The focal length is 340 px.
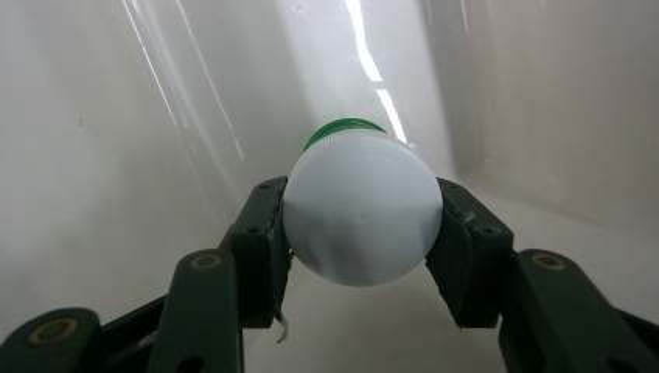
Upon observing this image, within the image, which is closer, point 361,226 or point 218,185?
point 361,226

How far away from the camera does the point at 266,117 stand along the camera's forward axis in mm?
167

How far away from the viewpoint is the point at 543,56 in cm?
16.4

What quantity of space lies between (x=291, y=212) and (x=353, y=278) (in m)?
0.024

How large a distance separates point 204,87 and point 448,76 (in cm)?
12.0

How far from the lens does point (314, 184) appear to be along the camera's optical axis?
0.275 ft

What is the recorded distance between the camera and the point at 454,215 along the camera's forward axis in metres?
0.082

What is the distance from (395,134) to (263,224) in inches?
4.52

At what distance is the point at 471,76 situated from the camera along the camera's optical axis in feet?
0.553

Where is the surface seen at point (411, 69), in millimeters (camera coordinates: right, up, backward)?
(40, 57, -166)

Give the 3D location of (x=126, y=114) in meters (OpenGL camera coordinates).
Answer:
(-0.097, 0.034, -0.161)

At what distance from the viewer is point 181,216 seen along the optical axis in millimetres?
176

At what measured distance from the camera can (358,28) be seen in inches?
6.27

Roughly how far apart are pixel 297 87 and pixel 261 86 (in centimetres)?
1.7

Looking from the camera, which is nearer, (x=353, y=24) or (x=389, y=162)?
(x=389, y=162)

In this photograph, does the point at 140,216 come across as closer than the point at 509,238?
No

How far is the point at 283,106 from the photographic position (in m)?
0.166

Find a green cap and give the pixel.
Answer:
(344, 123)
